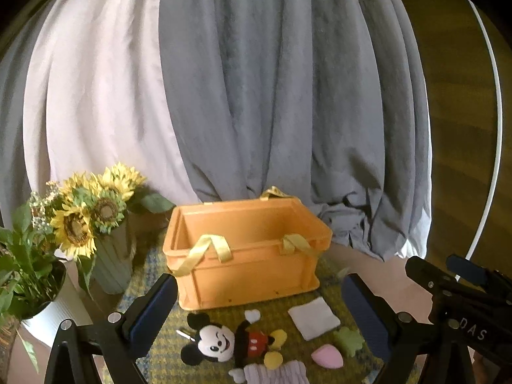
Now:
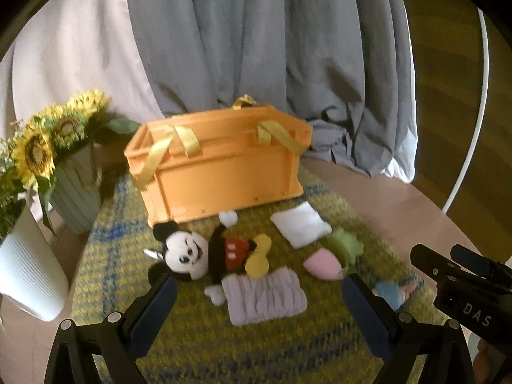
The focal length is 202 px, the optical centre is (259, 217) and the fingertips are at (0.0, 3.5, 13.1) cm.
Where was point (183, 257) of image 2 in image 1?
[214, 347]
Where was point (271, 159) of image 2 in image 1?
[293, 263]
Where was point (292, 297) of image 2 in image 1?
out of view
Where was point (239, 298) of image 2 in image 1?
[256, 382]
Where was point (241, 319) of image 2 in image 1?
out of view
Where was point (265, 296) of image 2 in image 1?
[277, 383]
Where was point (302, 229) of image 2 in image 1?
[314, 323]
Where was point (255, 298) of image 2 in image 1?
[269, 383]
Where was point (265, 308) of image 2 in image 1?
out of view
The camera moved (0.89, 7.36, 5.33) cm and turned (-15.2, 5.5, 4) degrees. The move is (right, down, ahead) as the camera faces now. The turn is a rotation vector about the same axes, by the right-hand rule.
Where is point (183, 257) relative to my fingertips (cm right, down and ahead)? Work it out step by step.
Match in image 1: (214, 347)
Lens distortion: too large to triangulate
Estimated depth ≈ 21.6 cm
Right of the camera ≈ -8.7 cm
Down from the camera ≈ 4.6 cm
From the fingertips = (right, down, depth) - fingertips = (-8.7, 4.6, 21.6) - (0.0, 3.5, 13.1) = (-8.7, 1.1, 8.5) cm
Is that point where the fingertips would close? no
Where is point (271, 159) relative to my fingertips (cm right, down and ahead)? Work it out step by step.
Match in image 1: (293, 263)
Lens distortion: small
With the camera's turn undone = (293, 263) rotated by (15.2, -5.5, -4) degrees = (274, 207)
Shift in y = 207 - 159 = 48 px
Pixels from centre = 207 - 217 = -10 px
Depth = (focal length × move down - pixels from centre × move ahead) / shift = (202 × 7.36 - (-10) × 5.33) / 48 = (1486.72 - (-53.3)) / 48 = 1540.02 / 48 = 32.1 cm
Right of the camera ≈ 1.9 cm
Down from the camera ≈ -9.4 cm
From the fingertips = (right, down, depth) - fingertips = (1.9, -9.4, 32.1) - (0.0, 3.5, 13.1) = (1.9, -12.9, 19.0) cm
Is that point where the fingertips would close? no
